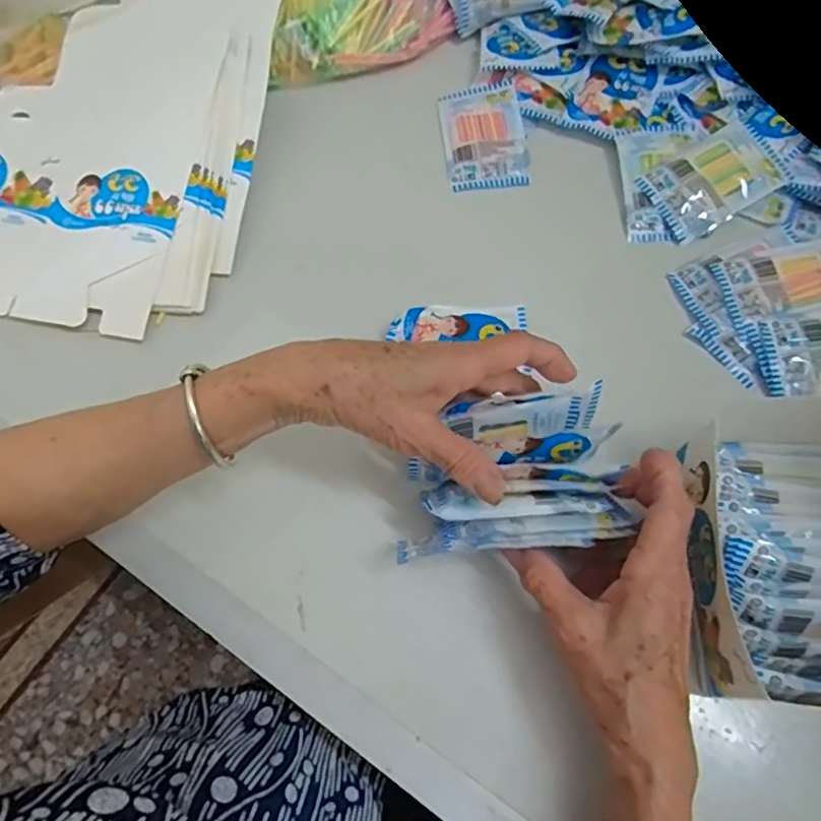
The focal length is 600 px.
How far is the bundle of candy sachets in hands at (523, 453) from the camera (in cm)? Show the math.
Endpoints: (395, 556), (639, 518)
Actual size ≈ 14.5 cm
Size in pixels = sqrt((639 - 395)^2 + (556 - 518)^2) = 247 px
Distance from the camera = focal length * actual size / size in pixels = 600 * 14.5 / 247 = 35.2 cm
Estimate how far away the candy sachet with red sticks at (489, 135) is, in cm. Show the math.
Endpoints: (473, 85), (488, 189)
Actual size ≈ 8.7 cm
Size in pixels = sqrt((488 - 473)^2 + (189 - 85)^2) = 105 px
Distance from the camera = focal length * actual size / size in pixels = 600 * 8.7 / 105 = 49.7 cm
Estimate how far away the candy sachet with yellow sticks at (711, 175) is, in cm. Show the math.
Endpoints: (660, 217), (768, 148)
Actual size ≈ 9.8 cm
Size in pixels = sqrt((768 - 660)^2 + (217 - 148)^2) = 128 px
Distance from the camera = focal length * actual size / size in pixels = 600 * 9.8 / 128 = 45.9 cm
